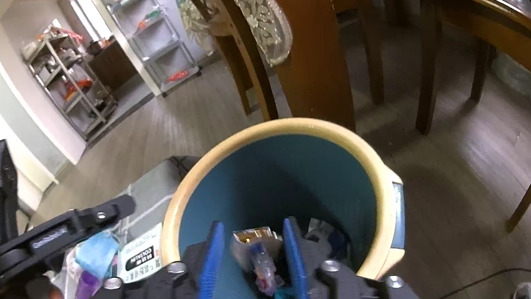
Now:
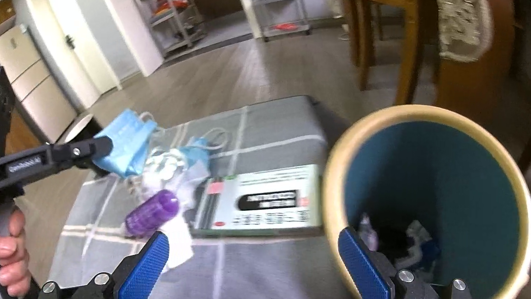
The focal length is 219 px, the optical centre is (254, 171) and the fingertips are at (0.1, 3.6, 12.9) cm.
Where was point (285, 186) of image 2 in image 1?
[147, 245]
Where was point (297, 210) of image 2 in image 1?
[154, 259]
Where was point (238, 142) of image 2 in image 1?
[127, 217]
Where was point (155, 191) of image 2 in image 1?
[81, 273]
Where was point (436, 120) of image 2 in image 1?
[259, 137]
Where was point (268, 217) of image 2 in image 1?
[141, 270]
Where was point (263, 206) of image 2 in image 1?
[138, 263]
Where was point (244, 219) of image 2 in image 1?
[130, 276]
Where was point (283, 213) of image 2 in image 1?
[148, 264]
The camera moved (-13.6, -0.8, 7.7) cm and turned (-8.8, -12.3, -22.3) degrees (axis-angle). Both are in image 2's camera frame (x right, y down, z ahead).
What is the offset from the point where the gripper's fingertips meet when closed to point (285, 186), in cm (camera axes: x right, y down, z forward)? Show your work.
Same point in image 1: (147, 245)
Lens distortion: too large to triangulate
Estimated depth ≈ 21.6 cm
Right of the camera = (x - centre x) · depth / focal length = (285 - 254) · 21.6 / 219 = 3.1 cm
Down from the camera = (y - centre y) · depth / focal length = (186 - 171) · 21.6 / 219 = 1.5 cm
Offset = (right, down, depth) - fingertips = (3.1, 1.5, 21.6) - (0.1, 3.6, 12.9) = (3.0, -2.1, 8.7) cm
Between the fingers? no
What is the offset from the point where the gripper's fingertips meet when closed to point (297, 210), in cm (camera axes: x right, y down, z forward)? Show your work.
Same point in image 1: (154, 259)
Lens distortion: too large to triangulate
Estimated depth ≈ 19.5 cm
Right of the camera = (x - centre x) · depth / focal length = (297 - 254) · 19.5 / 219 = 3.8 cm
Down from the camera = (y - centre y) · depth / focal length = (210 - 171) · 19.5 / 219 = 3.5 cm
Offset = (right, down, depth) - fingertips = (3.8, 3.5, 19.5) - (0.1, 3.6, 12.9) = (3.7, -0.1, 6.6) cm
Between the fingers? no
